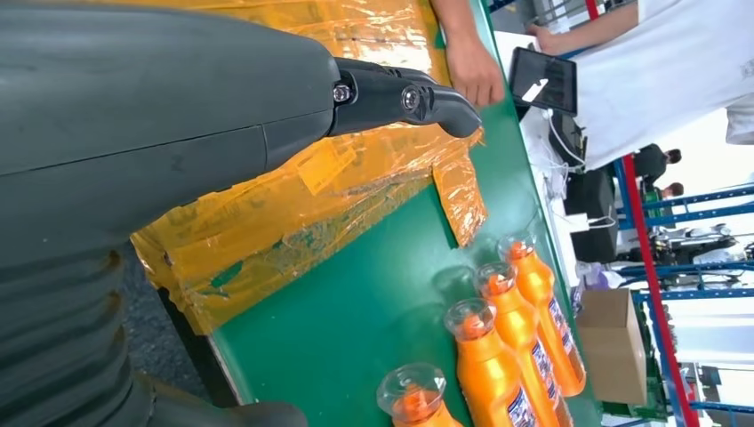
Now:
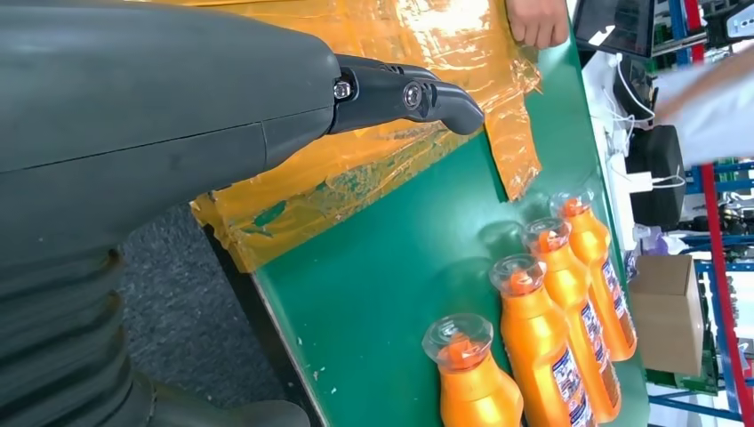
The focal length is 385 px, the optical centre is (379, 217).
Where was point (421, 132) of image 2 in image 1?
[374, 187]
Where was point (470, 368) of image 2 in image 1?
[424, 420]
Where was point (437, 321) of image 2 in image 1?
[390, 372]
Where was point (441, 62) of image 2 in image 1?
hidden
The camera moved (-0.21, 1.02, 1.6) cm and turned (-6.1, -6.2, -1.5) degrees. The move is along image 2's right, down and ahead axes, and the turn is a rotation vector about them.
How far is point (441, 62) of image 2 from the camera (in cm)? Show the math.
Same point in image 1: hidden, so can't triangulate
Depth by eye ≈ 39.5 cm
